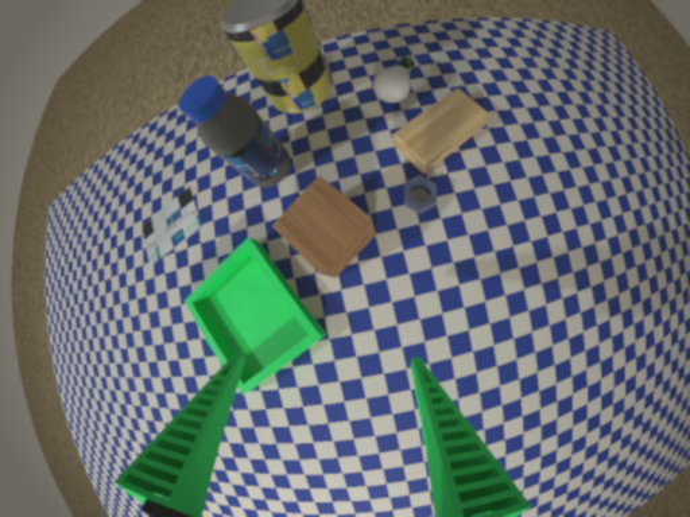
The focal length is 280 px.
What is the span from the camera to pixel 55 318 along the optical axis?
308mm

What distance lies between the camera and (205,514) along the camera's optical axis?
221 mm

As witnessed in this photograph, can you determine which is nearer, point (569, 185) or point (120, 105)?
point (569, 185)

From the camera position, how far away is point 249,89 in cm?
27.6

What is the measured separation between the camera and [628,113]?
0.630 feet

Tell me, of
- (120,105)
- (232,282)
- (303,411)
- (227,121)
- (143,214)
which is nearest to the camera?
(227,121)

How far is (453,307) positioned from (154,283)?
30.4 cm

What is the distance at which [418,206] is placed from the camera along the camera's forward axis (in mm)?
213

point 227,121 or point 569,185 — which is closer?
point 227,121

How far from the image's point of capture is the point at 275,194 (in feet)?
0.82

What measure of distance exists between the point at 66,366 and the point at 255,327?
425 millimetres

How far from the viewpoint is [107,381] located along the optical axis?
0.877 ft

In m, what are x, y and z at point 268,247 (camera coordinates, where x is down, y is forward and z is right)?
(-0.010, 0.244, -0.068)

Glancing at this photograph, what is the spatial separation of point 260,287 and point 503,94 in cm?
30.5

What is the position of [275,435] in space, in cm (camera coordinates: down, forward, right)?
(16.5, 22.2, -6.4)

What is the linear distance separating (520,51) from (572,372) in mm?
352

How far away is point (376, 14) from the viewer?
4.010 ft
